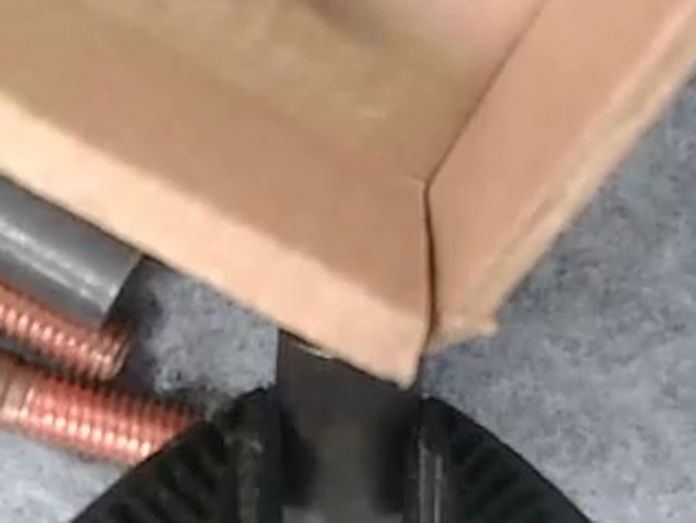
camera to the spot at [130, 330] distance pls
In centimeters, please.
Depth: 13.2 centimeters.

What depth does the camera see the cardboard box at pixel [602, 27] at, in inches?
Maybe 3.6 inches.

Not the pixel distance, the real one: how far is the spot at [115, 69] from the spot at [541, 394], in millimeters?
Somewhere around 71 millimeters.

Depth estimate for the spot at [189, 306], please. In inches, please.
Roughly 5.2 inches from the viewpoint.

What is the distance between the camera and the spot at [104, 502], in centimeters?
It's roughly 10.3 centimeters from the lens.

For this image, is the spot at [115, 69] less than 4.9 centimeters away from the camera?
No.

